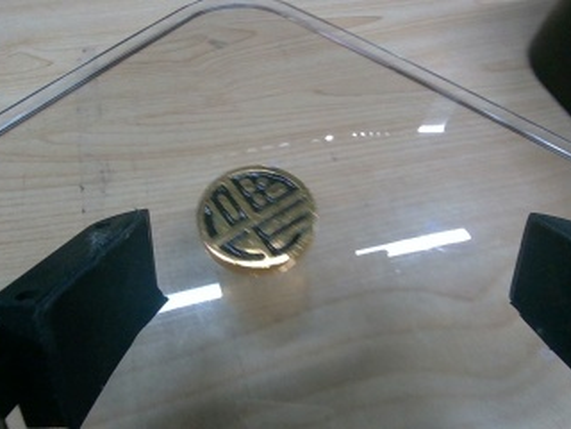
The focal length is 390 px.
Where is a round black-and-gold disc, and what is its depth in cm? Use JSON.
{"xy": [257, 208], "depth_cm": 10.8}
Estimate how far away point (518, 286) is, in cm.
8.3
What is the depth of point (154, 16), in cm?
20.7
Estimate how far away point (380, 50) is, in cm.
20.1
